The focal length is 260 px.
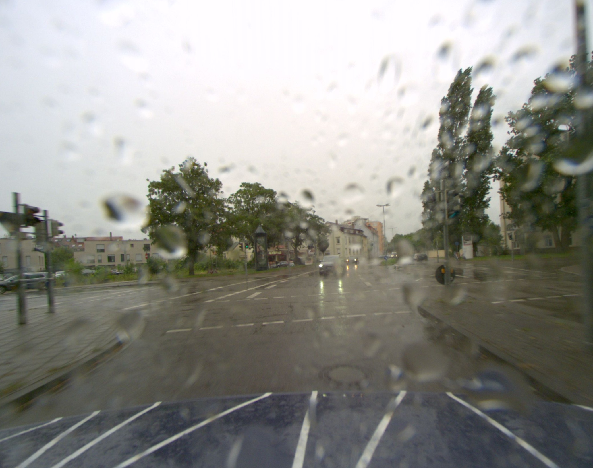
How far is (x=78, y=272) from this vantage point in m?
47.2

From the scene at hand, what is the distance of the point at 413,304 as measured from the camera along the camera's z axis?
794 cm

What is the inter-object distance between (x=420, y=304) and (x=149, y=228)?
28491 mm

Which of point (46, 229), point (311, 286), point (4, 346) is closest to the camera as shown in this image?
point (4, 346)

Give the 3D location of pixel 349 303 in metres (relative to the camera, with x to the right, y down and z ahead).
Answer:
(1.85, 2.40, 8.67)

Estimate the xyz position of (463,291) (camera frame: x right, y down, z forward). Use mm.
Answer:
(6643, 2274, 9672)

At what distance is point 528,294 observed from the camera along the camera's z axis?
8396mm

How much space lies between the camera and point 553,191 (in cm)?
3620

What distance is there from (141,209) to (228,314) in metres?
24.0

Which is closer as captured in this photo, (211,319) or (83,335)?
(83,335)

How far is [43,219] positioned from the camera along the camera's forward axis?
9505 millimetres

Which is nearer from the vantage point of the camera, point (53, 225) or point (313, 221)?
point (53, 225)

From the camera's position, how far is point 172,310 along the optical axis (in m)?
9.43

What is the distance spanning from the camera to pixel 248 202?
33220 mm

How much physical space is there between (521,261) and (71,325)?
38266 millimetres

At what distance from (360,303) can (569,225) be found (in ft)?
145

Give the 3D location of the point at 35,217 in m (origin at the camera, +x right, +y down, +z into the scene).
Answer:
(-6.91, -0.41, 7.60)

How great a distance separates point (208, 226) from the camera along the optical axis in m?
27.4

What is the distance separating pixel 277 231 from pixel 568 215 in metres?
37.2

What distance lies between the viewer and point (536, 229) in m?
45.4

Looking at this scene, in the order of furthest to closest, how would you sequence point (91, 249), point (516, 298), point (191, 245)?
point (91, 249) > point (191, 245) > point (516, 298)

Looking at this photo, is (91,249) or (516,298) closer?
(516,298)

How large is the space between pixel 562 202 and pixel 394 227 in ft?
116
